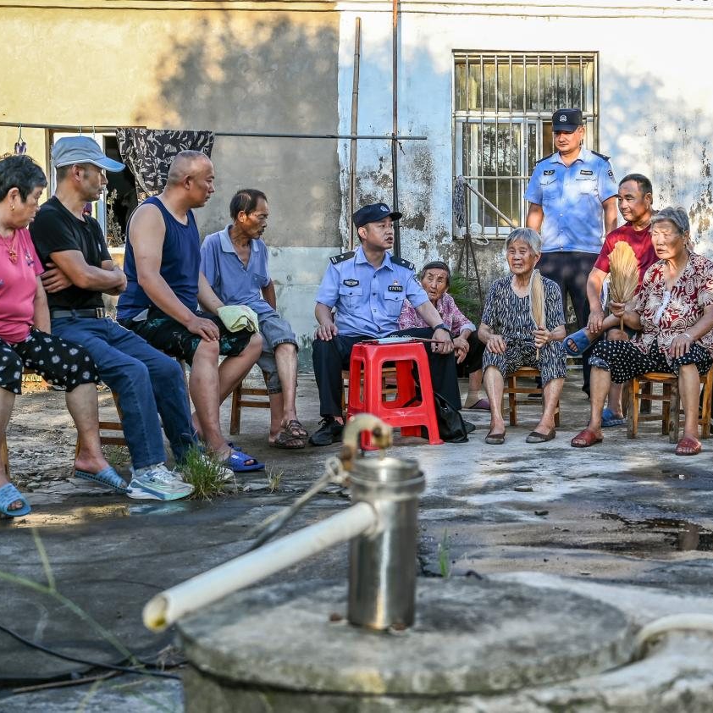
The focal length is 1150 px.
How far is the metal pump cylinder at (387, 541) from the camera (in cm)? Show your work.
Edges: (388, 456), (384, 630)
Actual size ≈ 30.7 cm
Size in the image = √((388 - 384)² + (630 - 456)²) = 174 px
Distance = focal length × actual size / size in the image = 1150 × 30.7 / 174 = 202.9 cm
